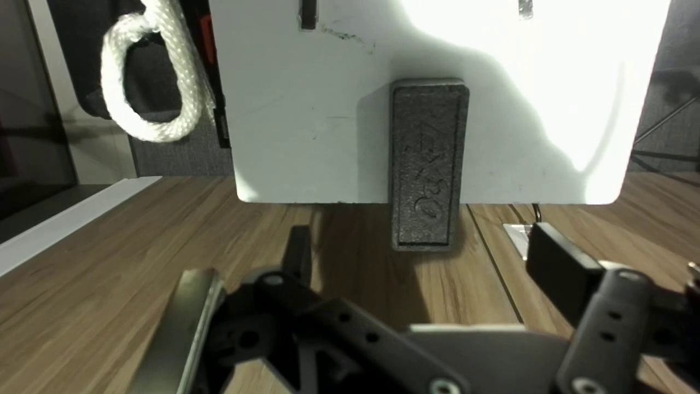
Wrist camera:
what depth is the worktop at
Approx. 84.9 cm.
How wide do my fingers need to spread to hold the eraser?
Approx. 5.0 cm.
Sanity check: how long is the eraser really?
Approx. 12.5 cm.
